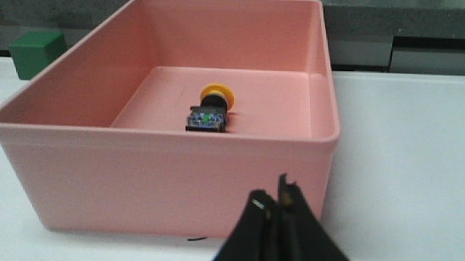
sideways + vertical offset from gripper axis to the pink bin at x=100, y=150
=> 11.7 cm to the left, 5.6 cm down.
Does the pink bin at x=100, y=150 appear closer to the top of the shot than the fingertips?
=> Yes.
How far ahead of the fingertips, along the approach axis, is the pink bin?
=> 15.5 cm.
